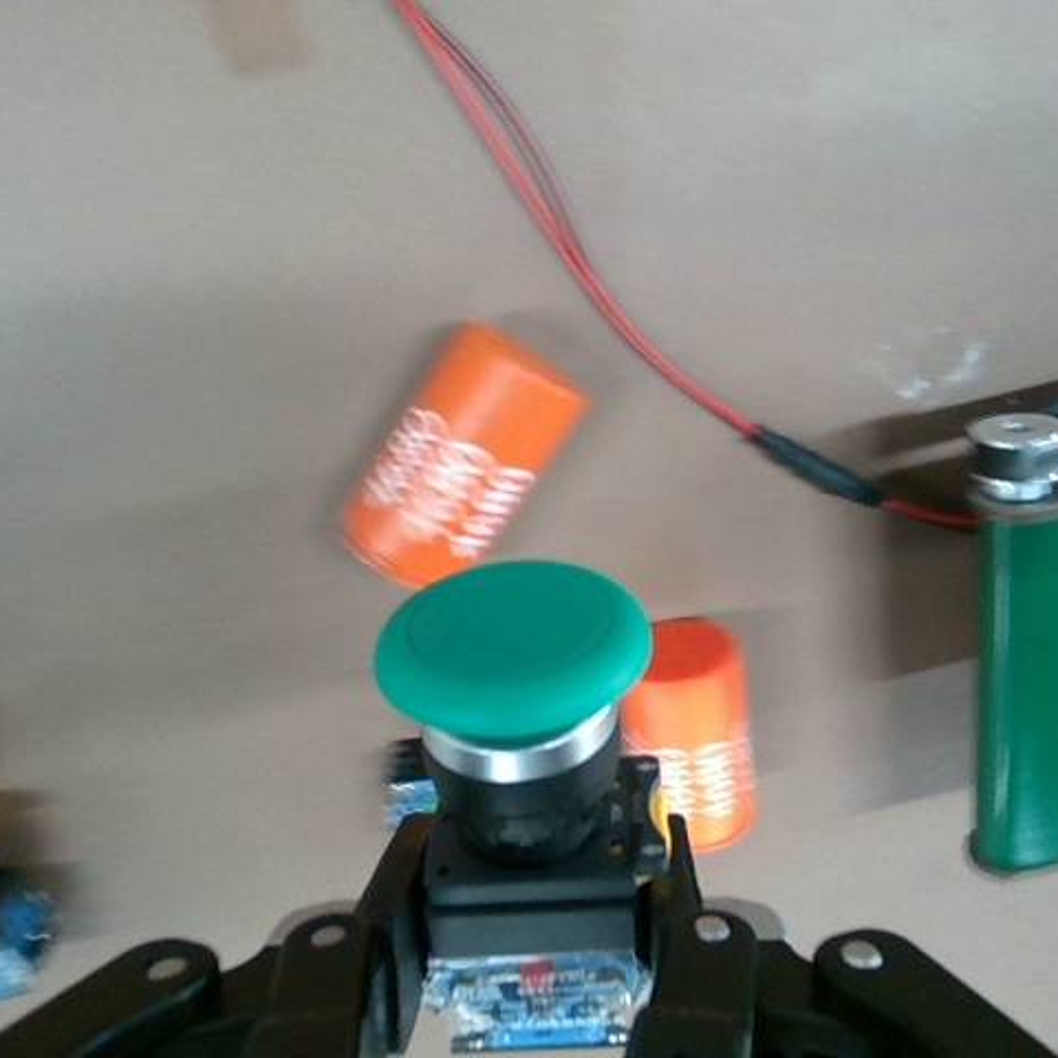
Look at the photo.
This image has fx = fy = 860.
Q1. When handing tools across in bottom-to-top image order, which of the green-capped button seen at [505, 651] or the orange printed cylinder seen at [490, 417] passes over last?
[1] the green-capped button
[2] the orange printed cylinder
A1. [2]

Q2. Suppose the orange printed cylinder seen at [490, 417] were placed in the green-capped button seen at [505, 651]'s spot. Would it appear larger in the camera image than it does now?
[1] no
[2] yes
A2. [2]

